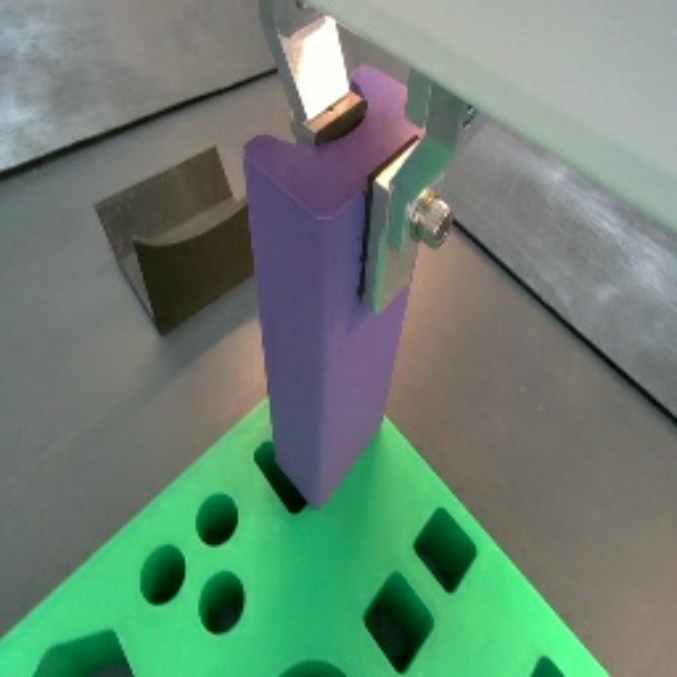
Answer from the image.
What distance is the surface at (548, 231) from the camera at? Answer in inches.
It's 15.1 in away.

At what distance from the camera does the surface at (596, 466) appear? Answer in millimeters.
About 306 mm from the camera.

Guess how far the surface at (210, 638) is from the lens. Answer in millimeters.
It's 190 mm away.

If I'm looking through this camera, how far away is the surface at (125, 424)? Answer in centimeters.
Depth: 29.4 cm.

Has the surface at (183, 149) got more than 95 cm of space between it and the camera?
No

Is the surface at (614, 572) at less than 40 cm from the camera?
Yes

